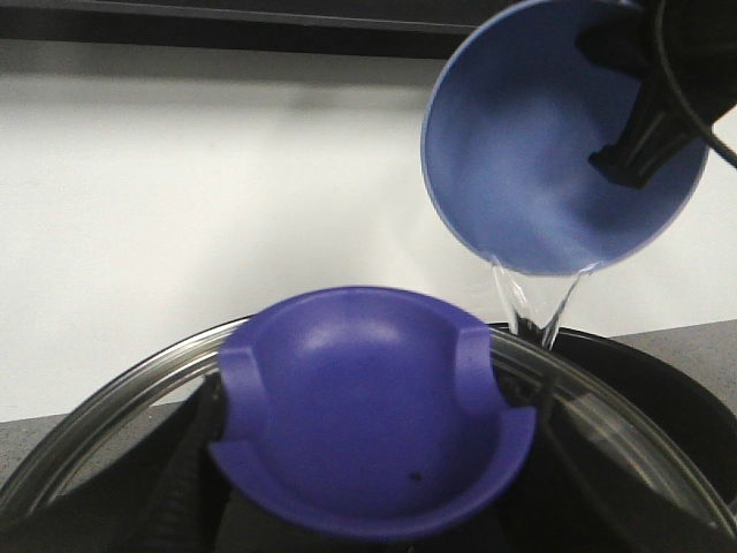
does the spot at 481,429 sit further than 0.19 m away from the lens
No.
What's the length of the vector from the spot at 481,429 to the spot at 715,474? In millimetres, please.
The real-world distance between the spot at 481,429 and the spot at 715,474 is approximately 266 mm.
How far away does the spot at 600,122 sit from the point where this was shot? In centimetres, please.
Seen from the camera, the spot at 600,122 lies at a depth of 30.6 cm.
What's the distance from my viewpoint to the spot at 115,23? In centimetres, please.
From the viewpoint of this photo, the spot at 115,23 is 34.6 cm away.
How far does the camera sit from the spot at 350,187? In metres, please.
The distance from the camera to the spot at 350,187 is 0.496 m.
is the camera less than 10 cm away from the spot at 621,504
Yes.
